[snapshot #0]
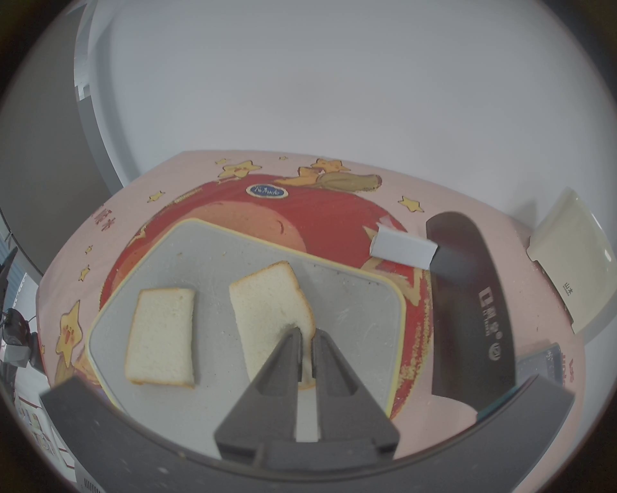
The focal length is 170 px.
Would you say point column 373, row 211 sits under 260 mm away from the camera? yes
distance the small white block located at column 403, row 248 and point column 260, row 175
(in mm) Close to 247 mm.
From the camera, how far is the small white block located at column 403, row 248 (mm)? 142 mm.
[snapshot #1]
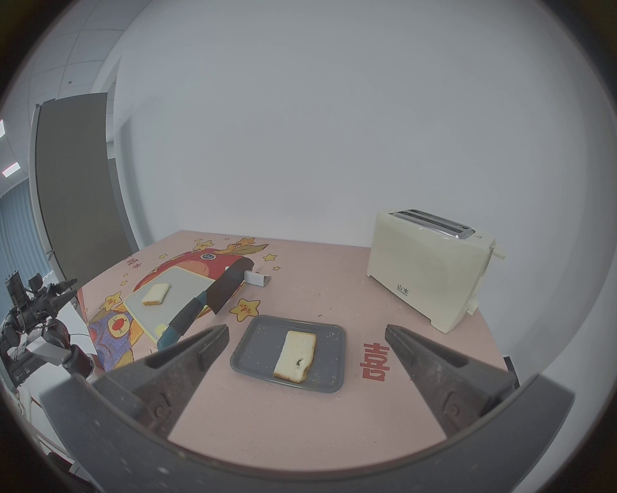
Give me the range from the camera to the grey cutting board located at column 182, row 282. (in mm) About 378 mm from the camera.
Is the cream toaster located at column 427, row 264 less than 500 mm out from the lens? yes
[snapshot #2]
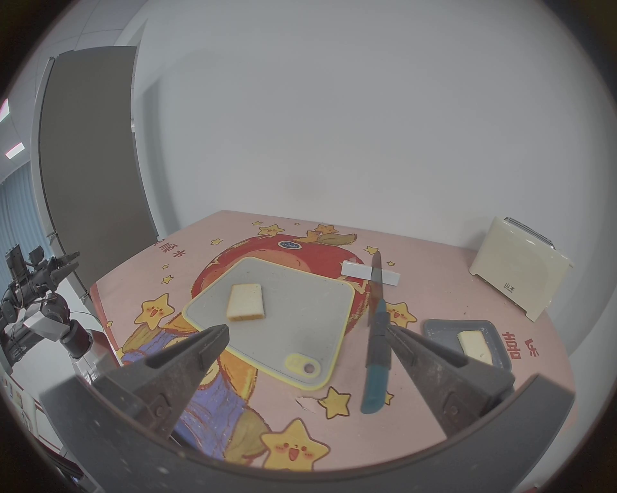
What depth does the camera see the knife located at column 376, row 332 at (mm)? Depth: 159 mm.
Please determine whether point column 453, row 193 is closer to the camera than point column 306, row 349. no
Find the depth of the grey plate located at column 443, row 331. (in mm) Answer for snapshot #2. I'd estimate 204 mm.
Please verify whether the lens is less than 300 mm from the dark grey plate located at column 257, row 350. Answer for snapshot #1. yes
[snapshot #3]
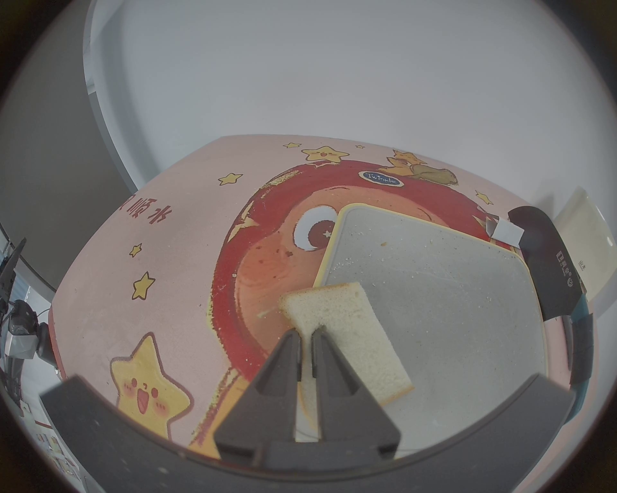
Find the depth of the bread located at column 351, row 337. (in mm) 85 mm, roughly.
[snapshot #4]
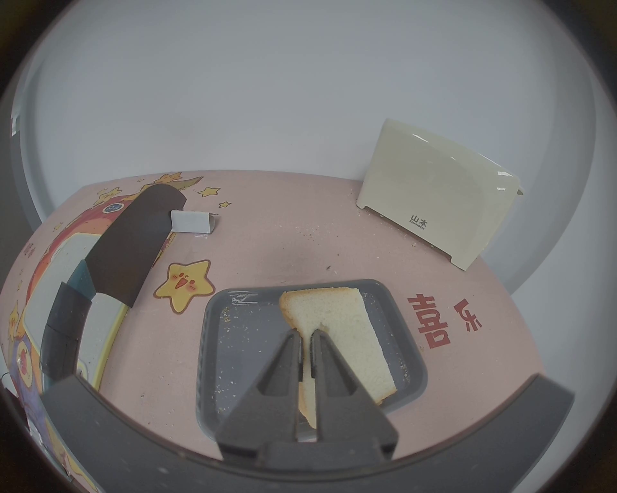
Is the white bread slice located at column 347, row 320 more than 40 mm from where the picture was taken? yes
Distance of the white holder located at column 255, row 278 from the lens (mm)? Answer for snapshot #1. Maybe 372 mm.
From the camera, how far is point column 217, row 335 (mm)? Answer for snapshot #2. Somewhere near 80 mm.
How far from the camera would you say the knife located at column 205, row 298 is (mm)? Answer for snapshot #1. Roughly 257 mm.
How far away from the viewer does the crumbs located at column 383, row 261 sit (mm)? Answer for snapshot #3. About 128 mm from the camera.
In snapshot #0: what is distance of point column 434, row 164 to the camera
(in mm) Approximately 268 mm.
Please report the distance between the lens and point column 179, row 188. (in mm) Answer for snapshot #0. Depth: 251 mm.
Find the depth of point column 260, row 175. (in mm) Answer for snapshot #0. Point column 260, row 175 sits about 270 mm away.
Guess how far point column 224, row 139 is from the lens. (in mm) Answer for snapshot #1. Depth: 503 mm.
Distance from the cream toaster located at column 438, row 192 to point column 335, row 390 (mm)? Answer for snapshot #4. Best guess: 257 mm.
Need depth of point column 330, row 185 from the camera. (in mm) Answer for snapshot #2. Maybe 508 mm.
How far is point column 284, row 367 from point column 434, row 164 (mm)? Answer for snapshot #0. Somewhere around 403 mm.
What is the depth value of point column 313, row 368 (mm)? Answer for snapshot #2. Maybe 177 mm.
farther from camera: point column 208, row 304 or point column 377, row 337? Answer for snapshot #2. It would be point column 208, row 304.
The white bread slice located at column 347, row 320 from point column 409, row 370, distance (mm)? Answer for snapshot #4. I'd say 80 mm.
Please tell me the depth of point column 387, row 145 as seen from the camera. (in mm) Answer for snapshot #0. The depth is 280 mm.
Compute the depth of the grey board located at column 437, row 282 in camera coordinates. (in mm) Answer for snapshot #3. I'd say 113 mm.
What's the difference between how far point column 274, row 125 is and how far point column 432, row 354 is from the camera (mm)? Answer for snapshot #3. 274 mm more distance.
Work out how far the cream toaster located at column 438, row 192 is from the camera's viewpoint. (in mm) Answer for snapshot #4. 192 mm.
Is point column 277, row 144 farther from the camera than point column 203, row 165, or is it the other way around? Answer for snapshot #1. The more distant is point column 203, row 165.
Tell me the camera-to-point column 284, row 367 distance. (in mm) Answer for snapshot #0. Close to 61 mm.
